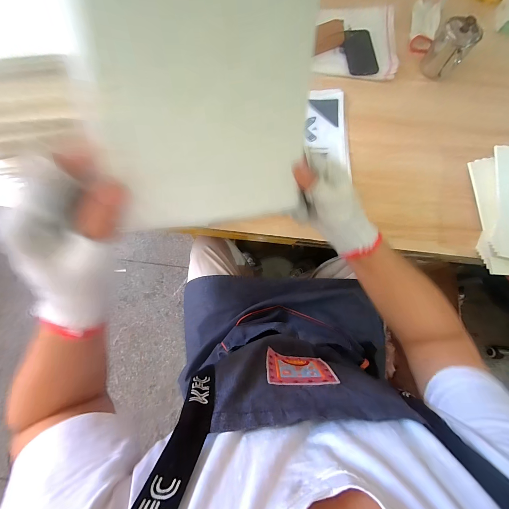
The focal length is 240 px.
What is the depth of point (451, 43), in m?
0.550
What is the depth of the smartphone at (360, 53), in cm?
63.4
